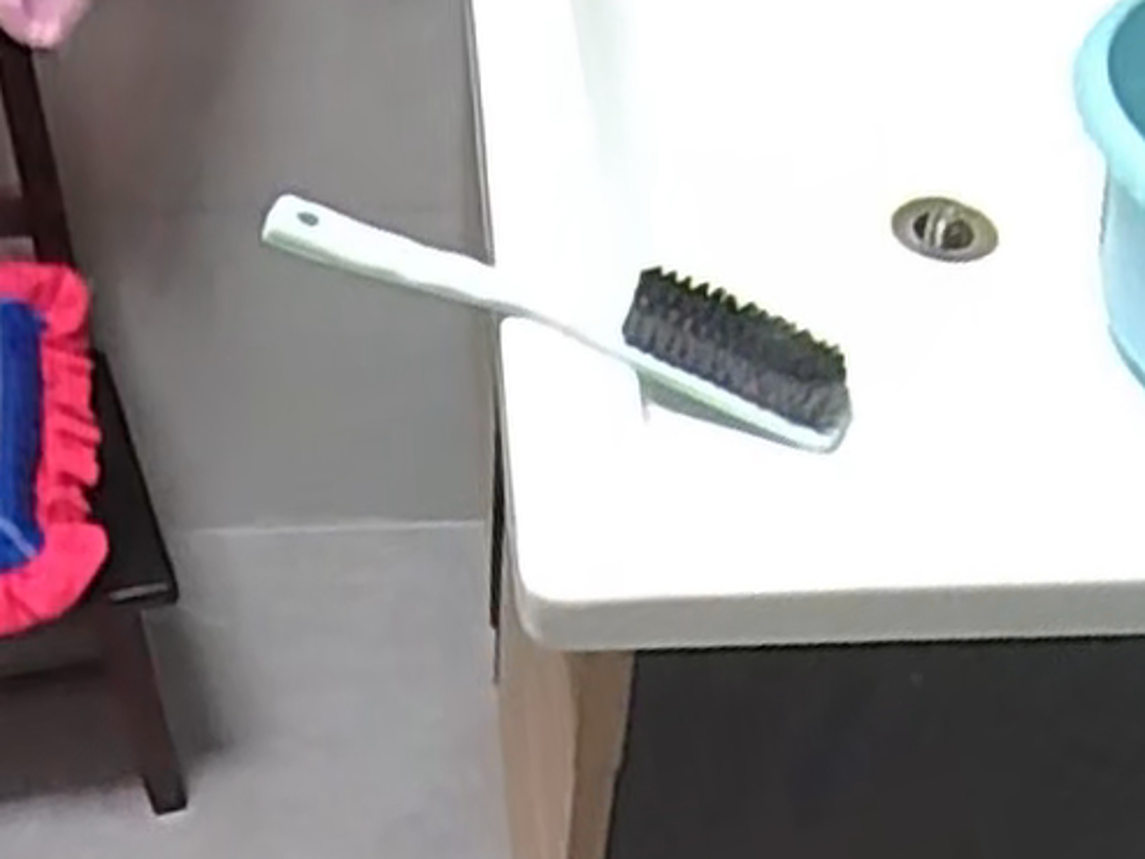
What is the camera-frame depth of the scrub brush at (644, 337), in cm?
62.2
